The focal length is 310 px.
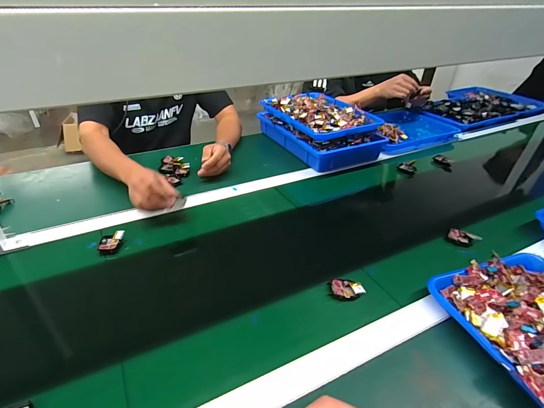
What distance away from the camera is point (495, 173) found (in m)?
1.729

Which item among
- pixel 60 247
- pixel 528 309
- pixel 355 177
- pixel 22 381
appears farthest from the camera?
pixel 355 177

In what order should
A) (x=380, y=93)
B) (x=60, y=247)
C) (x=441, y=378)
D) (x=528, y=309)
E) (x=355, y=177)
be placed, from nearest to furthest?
(x=441, y=378) < (x=528, y=309) < (x=60, y=247) < (x=355, y=177) < (x=380, y=93)

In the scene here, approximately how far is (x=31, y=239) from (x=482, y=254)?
873 millimetres

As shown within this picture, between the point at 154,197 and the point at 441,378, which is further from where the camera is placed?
the point at 154,197

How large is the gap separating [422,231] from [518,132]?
2.121 ft

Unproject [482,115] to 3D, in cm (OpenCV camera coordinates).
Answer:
(76.8, -32.6, 121.7)

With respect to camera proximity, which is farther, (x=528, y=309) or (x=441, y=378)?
(x=528, y=309)

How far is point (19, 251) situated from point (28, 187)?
8.83 inches

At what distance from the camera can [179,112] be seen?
3.357 feet

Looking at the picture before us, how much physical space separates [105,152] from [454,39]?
72.0cm

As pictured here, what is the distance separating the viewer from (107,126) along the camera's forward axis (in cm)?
83.1

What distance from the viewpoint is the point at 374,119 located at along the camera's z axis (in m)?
0.917

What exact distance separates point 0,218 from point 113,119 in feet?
1.279

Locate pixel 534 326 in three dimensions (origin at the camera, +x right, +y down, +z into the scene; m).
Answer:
(0.349, 0.164, 0.450)

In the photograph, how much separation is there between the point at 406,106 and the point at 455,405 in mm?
1010

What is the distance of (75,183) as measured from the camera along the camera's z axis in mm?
754

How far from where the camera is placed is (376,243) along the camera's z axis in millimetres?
1749

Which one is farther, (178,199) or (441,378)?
(178,199)

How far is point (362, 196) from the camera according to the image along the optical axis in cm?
169.0

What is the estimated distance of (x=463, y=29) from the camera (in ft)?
1.546

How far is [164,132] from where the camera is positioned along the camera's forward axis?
1025 mm

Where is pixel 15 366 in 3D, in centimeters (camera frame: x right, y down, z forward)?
(-57.4, 36.3, 64.4)
